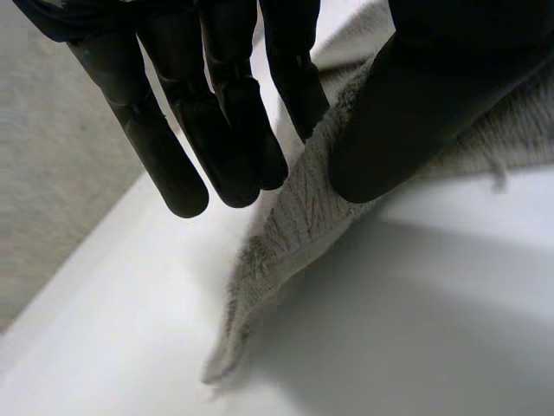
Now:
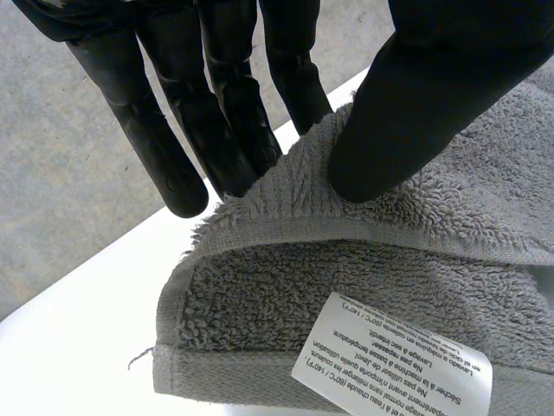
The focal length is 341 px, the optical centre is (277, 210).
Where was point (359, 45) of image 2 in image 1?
out of view
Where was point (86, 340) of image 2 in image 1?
[90, 344]
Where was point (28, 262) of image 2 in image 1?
out of view
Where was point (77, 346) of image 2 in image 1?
[79, 357]
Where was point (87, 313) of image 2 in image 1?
[83, 311]
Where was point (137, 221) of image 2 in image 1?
[117, 195]
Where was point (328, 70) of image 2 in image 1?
out of view
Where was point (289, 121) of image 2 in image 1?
hidden
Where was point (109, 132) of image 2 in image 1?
[44, 80]
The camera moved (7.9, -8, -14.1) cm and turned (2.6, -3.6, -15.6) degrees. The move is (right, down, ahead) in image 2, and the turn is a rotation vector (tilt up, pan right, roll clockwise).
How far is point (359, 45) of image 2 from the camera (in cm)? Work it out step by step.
Match in image 1: out of view, so can't triangulate
Depth: about 80.5 cm
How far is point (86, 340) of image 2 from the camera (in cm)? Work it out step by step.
Match in image 1: (90, 344)
Lens distortion: small
With the camera's turn undone = (90, 344) rotated by (-2.6, 3.6, 15.6) degrees = (84, 305)
Parallax in y = 305 - 340 = -35 px
Pixels from centre = 305 - 210 = 95 px
Depth = (focal length * move down - pixels from centre * move ahead) / parallax = (341 * (-8) - 95 * (-14.1)) / (-35) = (-2728 - (-1339.5)) / (-35) = -1388.5 / (-35) = 39.7 cm
